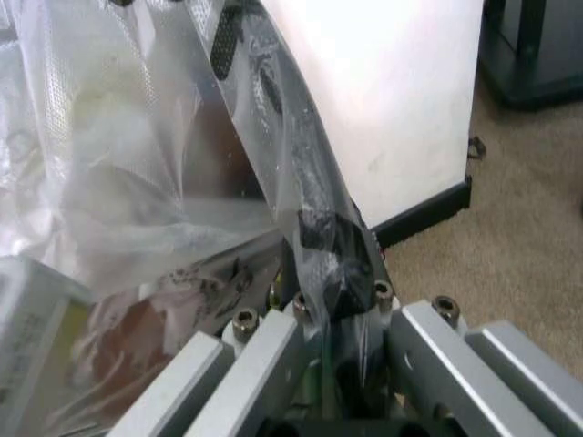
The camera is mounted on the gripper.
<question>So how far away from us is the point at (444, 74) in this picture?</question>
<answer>I'd estimate 44.3 cm.</answer>
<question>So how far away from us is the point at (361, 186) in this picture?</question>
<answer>I'd estimate 50.1 cm.</answer>
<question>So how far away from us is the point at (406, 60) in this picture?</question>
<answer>I'd estimate 41.9 cm.</answer>
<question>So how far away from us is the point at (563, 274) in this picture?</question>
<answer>I'd estimate 45.9 cm.</answer>
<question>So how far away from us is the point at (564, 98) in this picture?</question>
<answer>I'd estimate 64.6 cm.</answer>
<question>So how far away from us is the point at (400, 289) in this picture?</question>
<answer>I'd estimate 52.7 cm.</answer>
